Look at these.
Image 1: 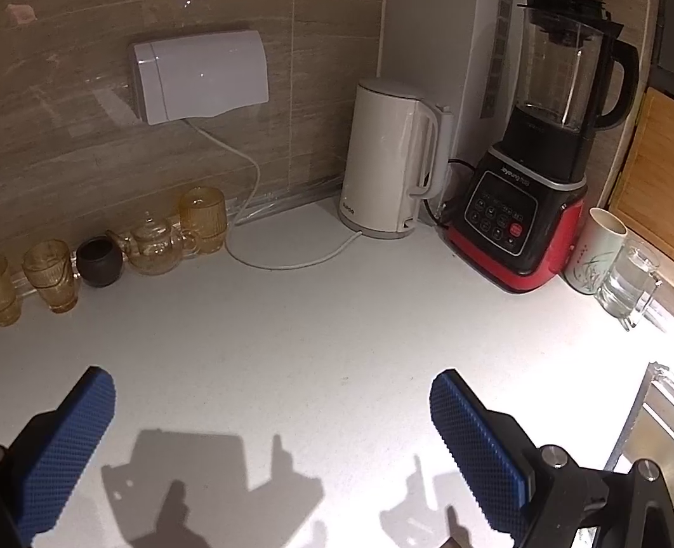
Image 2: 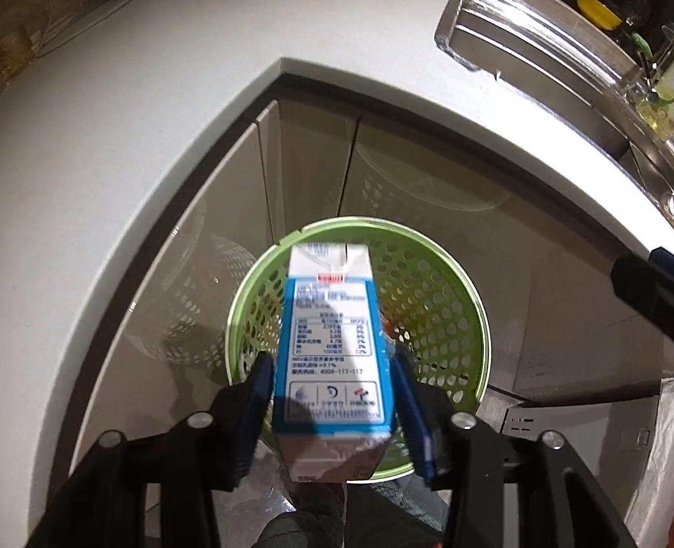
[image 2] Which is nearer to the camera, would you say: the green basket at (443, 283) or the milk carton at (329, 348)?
The milk carton
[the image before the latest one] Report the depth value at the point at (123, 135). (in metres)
0.460 m
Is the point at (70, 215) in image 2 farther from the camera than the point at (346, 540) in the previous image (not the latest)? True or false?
False
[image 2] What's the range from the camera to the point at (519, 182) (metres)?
0.232 m
